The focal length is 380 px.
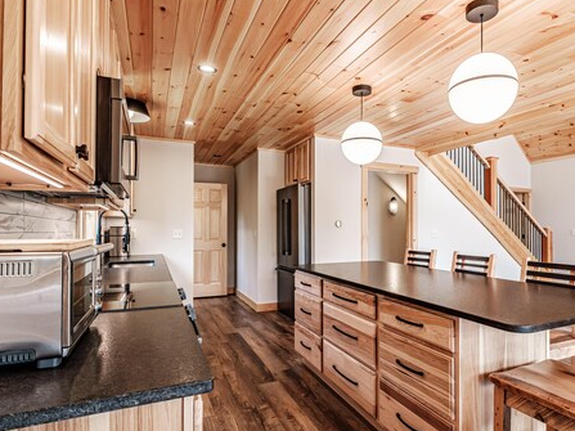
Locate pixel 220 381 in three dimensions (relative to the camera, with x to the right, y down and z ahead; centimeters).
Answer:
(-53, 136, 323)

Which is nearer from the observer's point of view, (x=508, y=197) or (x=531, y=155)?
(x=508, y=197)

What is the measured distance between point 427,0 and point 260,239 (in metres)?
4.30

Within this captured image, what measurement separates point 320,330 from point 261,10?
2.21 meters

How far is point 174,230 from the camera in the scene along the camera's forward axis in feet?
17.3

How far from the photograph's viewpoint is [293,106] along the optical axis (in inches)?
156

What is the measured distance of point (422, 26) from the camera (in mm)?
2315

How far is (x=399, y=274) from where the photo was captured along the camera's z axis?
8.84 ft

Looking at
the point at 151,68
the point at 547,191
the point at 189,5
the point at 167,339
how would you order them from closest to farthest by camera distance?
1. the point at 167,339
2. the point at 189,5
3. the point at 151,68
4. the point at 547,191

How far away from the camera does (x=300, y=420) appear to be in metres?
2.52

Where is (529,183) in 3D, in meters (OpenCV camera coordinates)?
(5.06, -0.67, 7.46)

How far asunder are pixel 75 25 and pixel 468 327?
1.76 metres

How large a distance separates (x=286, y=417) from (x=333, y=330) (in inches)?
25.3

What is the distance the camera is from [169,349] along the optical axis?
117cm

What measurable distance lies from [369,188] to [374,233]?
85 cm

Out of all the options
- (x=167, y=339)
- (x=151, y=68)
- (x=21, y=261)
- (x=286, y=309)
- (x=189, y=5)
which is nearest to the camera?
(x=21, y=261)

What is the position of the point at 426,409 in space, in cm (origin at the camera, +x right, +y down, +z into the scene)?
(66, 92, 174)

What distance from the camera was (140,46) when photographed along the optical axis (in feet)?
9.05

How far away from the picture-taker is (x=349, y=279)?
8.12ft

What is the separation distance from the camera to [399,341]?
6.42 feet

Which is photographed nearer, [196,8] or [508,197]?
[196,8]

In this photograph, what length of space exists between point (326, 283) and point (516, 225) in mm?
4992

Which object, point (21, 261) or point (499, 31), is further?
point (499, 31)
